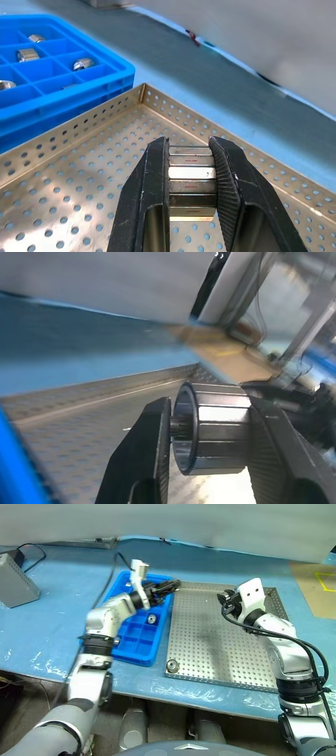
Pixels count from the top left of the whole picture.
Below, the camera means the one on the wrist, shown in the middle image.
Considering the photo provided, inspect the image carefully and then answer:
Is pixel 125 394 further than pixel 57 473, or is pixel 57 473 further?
pixel 125 394

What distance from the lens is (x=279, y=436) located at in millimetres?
67

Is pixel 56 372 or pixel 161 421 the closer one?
pixel 161 421

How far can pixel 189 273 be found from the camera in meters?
0.775

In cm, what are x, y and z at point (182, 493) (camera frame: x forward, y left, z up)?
(27.3, -1.7, -13.2)

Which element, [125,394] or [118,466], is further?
[125,394]

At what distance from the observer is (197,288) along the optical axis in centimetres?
84.1

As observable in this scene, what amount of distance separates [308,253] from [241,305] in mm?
307

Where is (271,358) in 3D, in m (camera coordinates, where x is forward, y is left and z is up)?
(0.975, -0.426, 0.079)

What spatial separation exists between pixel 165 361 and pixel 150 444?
50.8cm

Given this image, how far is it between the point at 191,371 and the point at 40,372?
12.48 inches

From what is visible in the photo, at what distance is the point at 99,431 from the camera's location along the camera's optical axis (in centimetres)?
30.4

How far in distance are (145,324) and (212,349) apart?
237mm

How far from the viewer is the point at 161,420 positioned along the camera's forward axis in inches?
3.10

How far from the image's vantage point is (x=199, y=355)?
0.714 m

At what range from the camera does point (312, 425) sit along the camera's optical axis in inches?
8.28

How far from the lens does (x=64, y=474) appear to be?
0.775 feet
